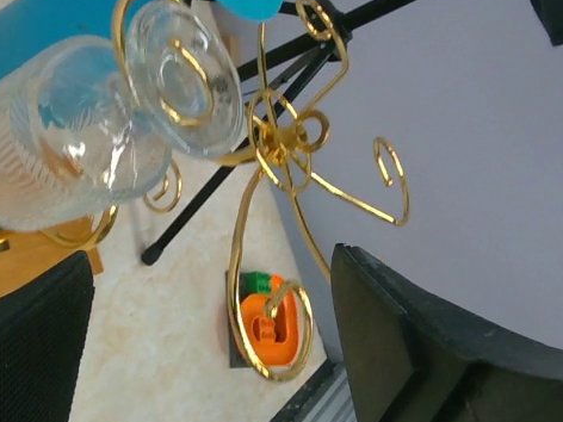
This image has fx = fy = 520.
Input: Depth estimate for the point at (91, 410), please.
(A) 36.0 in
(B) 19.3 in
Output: B
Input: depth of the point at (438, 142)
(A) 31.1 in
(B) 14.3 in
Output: A
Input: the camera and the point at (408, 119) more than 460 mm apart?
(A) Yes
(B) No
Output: A
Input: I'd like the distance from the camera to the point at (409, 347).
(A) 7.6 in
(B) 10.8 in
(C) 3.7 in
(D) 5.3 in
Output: C
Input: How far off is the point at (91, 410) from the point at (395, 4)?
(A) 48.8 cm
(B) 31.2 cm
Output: A
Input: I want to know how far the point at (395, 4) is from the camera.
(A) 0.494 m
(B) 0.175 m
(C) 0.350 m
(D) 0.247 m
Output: A
